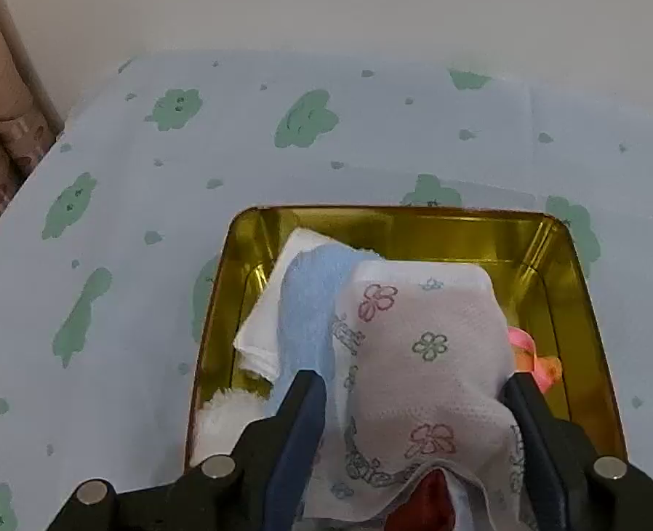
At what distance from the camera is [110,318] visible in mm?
259

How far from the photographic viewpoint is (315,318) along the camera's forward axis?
0.569 feet

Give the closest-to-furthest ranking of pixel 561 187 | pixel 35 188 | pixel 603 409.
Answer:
pixel 603 409 < pixel 561 187 < pixel 35 188

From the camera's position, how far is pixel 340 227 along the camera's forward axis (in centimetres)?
23.6

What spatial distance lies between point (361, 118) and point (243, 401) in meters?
0.241

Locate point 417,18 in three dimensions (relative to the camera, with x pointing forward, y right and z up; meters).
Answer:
(0.341, 0.071, 0.215)

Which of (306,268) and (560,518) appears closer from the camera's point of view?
(560,518)

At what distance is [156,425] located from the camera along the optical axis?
220 mm

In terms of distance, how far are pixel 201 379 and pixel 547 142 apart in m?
0.298

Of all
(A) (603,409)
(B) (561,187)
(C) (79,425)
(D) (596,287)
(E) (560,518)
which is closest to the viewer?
(E) (560,518)

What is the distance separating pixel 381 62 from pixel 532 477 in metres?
0.380

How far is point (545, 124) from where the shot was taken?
323 mm

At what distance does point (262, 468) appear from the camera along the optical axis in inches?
3.23

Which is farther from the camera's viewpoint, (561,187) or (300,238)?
(561,187)

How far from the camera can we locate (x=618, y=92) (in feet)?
1.060

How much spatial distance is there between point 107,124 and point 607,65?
1.512ft

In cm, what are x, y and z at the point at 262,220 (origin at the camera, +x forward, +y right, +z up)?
(23.3, -3.4, 2.3)

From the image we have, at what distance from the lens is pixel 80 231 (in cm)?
30.4

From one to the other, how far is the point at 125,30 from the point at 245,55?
0.567 feet

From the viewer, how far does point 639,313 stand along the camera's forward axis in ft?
0.747

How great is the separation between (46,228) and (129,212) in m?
0.083

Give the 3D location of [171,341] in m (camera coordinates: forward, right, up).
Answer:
(0.248, -0.092, -0.043)

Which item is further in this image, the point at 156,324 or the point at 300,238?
the point at 156,324
